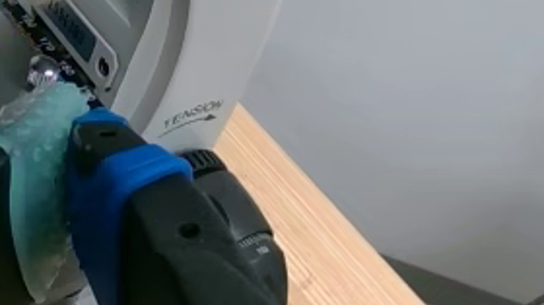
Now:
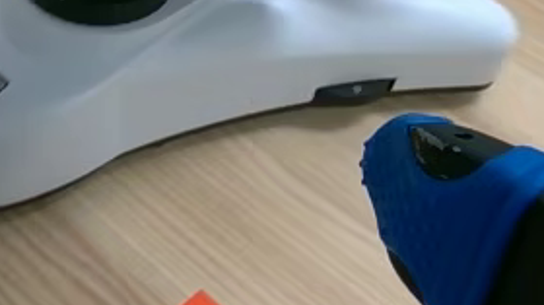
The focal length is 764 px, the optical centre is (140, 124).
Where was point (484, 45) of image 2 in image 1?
out of view
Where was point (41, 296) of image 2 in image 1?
out of view
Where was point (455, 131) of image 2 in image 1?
on the gripper
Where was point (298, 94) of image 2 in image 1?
out of view
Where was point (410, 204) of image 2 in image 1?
on the gripper
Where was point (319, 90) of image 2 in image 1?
out of view
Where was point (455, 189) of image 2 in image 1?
on the gripper
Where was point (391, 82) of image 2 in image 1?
out of view
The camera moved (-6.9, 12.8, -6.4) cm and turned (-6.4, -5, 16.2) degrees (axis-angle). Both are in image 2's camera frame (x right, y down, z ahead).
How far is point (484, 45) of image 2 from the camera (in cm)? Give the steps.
In image 1: out of view, so can't triangulate
Depth ≈ 37.7 cm
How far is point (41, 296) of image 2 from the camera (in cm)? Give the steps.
In image 1: out of view, so can't triangulate
Depth ≈ 30.5 cm
